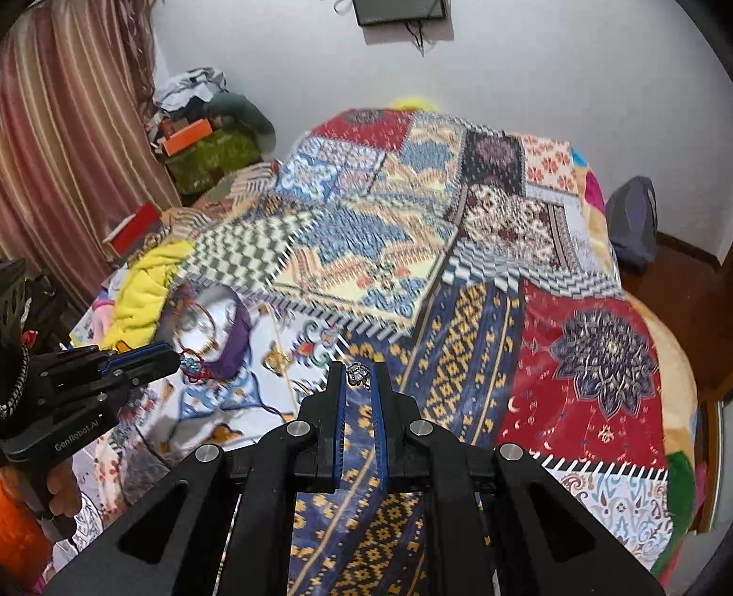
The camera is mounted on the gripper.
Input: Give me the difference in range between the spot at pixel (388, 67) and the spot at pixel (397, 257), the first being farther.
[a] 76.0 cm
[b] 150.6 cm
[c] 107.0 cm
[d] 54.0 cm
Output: a
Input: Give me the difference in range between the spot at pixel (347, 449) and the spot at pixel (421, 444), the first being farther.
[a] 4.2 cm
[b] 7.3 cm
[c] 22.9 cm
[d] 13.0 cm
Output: d
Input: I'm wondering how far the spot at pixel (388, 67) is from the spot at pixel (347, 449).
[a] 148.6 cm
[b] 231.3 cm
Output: a
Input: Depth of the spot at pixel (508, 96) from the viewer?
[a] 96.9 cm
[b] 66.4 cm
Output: a
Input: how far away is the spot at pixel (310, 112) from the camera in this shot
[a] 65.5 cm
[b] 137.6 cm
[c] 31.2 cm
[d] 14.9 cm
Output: b
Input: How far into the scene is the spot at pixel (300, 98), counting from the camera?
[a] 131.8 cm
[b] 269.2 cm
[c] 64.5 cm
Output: a
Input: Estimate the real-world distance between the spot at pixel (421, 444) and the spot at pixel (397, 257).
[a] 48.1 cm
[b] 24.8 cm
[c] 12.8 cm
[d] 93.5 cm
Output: b
